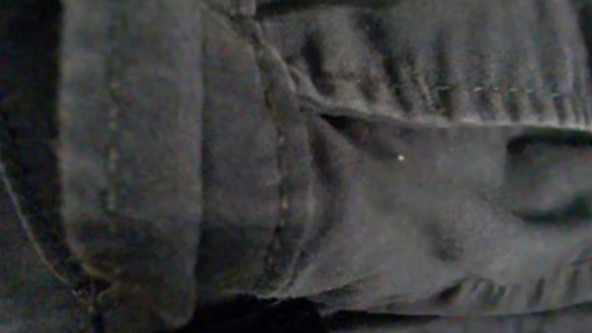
I'd like to know the distance between the shorts at pixel (x=387, y=191) and pixel (x=136, y=269). Answer in cm. A rough figure will do. Answer in a sentence.
Answer:
The shorts at pixel (x=387, y=191) and pixel (x=136, y=269) are 6 cm apart.
Tell me the distance from the viewpoint to pixel (x=491, y=26). Answer in cm. A rough figure will do. Answer in a sentence.
Answer:
The distance between the lens and pixel (x=491, y=26) is 11 cm.
Give the depth of the shorts at pixel (x=387, y=191) relative to the camera. Answer in cm. A rough figure will do. Answer in a sentence.
Answer:
The depth of the shorts at pixel (x=387, y=191) is 10 cm.
Depth to pixel (x=169, y=140), please. Answer in cm. A rough figure will do. Answer in a sentence.
Answer:
Pixel (x=169, y=140) is at a depth of 7 cm.
